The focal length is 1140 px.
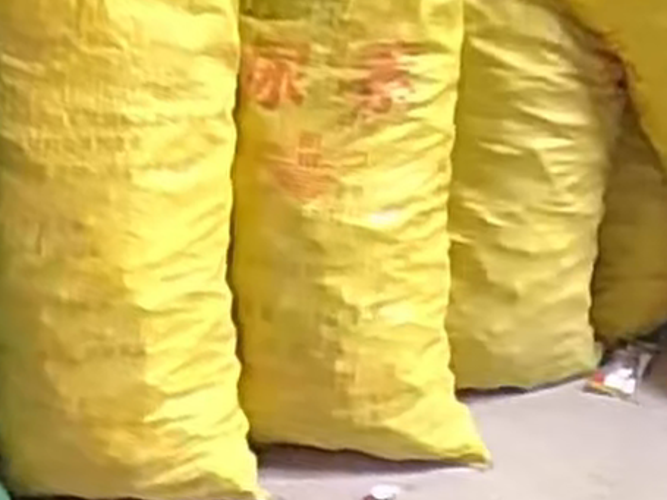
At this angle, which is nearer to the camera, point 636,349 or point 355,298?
point 355,298

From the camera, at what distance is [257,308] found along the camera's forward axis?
1689 millimetres

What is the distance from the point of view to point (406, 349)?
175.7 cm

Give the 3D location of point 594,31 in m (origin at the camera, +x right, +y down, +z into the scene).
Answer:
(0.417, -0.350, 1.820)

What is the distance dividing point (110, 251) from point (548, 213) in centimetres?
75.4

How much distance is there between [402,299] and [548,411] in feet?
1.469

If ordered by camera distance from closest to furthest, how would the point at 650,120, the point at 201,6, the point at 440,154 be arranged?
the point at 201,6, the point at 440,154, the point at 650,120

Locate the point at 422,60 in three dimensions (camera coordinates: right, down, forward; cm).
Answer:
(13.3, -28.0, 170.4)

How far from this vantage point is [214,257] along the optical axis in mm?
1681

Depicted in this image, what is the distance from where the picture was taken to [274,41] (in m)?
1.743

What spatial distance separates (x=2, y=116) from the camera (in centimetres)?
159.1

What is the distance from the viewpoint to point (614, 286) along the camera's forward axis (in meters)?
2.155

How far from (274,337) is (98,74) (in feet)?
1.459

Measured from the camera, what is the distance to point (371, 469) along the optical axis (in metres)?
1.811

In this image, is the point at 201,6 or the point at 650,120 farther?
the point at 650,120

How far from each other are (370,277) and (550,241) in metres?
0.370

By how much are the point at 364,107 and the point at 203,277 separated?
34.2cm

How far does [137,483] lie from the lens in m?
1.660

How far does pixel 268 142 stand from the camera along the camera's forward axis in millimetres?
1713

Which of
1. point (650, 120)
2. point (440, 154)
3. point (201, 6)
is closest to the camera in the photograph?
point (201, 6)

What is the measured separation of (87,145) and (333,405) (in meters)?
0.524

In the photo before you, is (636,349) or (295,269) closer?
(295,269)

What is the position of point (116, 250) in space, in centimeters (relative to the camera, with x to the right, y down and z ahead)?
(-29.1, 0.1, 156.5)
